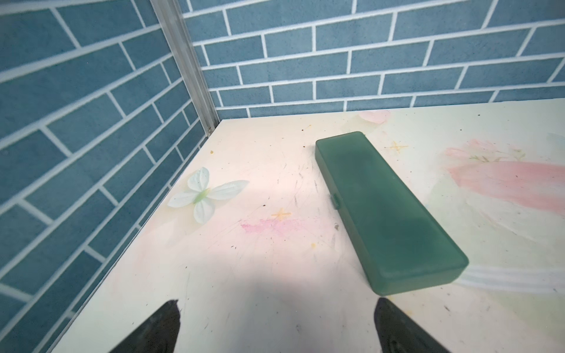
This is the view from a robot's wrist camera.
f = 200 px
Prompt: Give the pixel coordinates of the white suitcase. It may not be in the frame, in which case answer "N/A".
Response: N/A

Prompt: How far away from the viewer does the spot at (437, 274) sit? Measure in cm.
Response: 15.0 cm

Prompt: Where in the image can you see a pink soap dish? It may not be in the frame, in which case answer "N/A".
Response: N/A

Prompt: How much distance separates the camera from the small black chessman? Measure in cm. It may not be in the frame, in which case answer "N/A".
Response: N/A

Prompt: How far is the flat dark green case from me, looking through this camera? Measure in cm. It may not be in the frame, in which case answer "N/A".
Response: 18.7 cm

